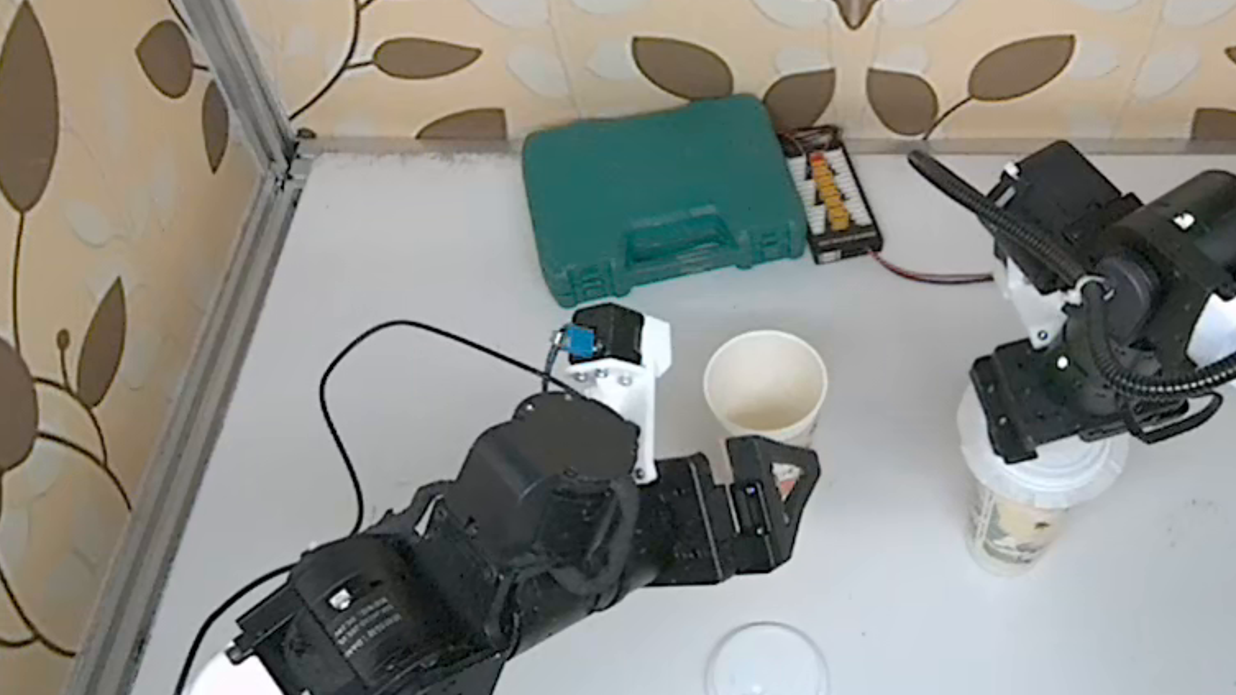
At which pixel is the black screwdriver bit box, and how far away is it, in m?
(821, 147), 1.225 m
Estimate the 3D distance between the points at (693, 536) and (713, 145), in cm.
63.8
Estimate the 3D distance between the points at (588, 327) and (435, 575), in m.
0.15
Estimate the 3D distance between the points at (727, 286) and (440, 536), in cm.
63.0
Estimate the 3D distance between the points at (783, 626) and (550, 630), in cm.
39.4
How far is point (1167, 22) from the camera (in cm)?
115.3
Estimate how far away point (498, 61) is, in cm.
120.1
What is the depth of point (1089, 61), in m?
1.20
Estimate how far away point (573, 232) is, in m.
1.11
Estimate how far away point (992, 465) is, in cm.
80.8
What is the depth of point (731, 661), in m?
0.89
